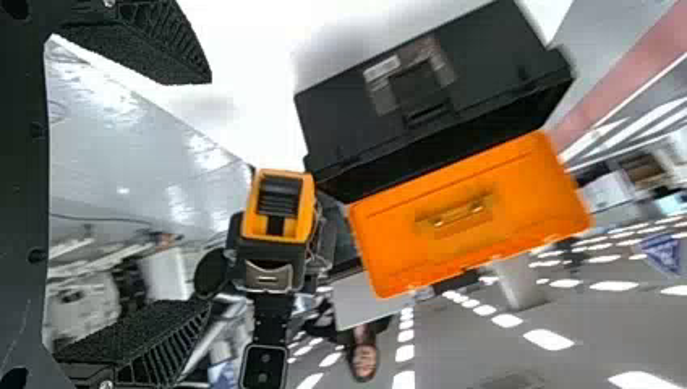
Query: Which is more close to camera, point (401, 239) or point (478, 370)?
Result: Point (401, 239).
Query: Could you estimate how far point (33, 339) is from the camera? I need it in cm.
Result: 10.4 cm.
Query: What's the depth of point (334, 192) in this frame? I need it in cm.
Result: 57.5 cm.
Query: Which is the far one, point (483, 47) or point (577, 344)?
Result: Point (577, 344).
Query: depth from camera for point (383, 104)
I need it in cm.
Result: 47.4 cm.
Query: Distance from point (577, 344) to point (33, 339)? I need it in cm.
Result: 568.2 cm.
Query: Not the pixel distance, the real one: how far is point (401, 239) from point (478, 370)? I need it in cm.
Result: 487.5 cm.
